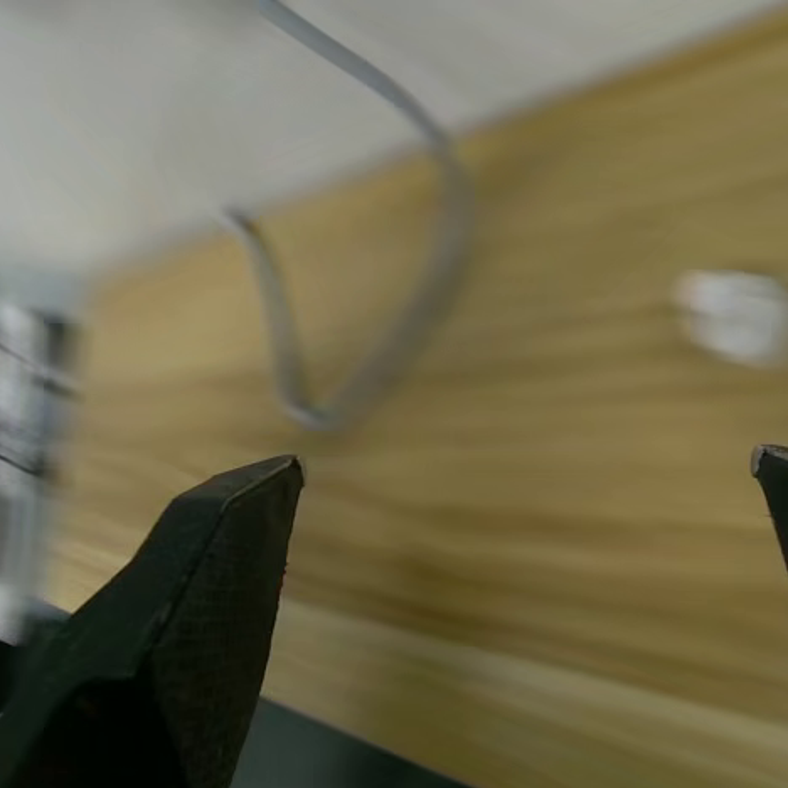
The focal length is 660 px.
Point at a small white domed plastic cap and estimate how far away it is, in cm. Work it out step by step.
Pixel: (741, 315)
Edges: (733, 360), (747, 274)
Apparent size = sqrt((747 - 733)^2 + (360 - 274)^2) = 87 px
Real size: about 2.9 cm
Distance from the camera = focal length * real size / apparent size = 660 * 2.9 / 87 = 22.0 cm
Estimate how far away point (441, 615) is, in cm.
28.8
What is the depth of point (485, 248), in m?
0.300
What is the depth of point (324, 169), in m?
0.404
